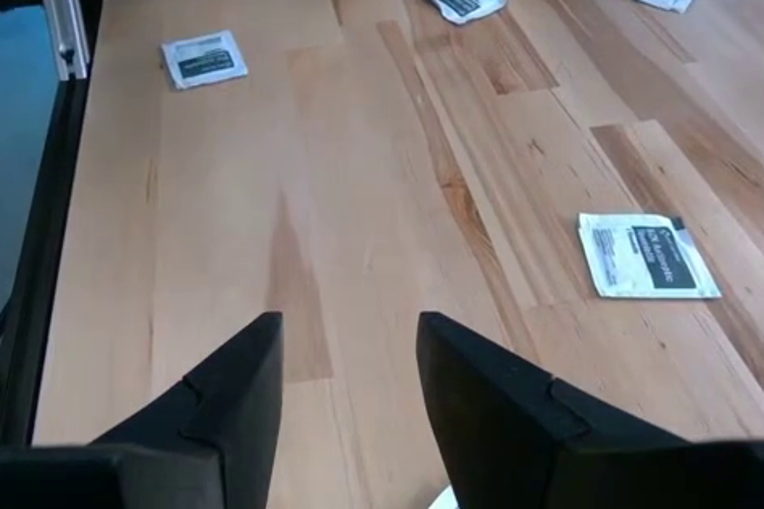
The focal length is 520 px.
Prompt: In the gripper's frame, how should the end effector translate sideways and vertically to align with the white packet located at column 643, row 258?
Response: 16 cm right / 4 cm down.

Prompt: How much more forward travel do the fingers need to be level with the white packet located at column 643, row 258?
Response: ~15 cm.

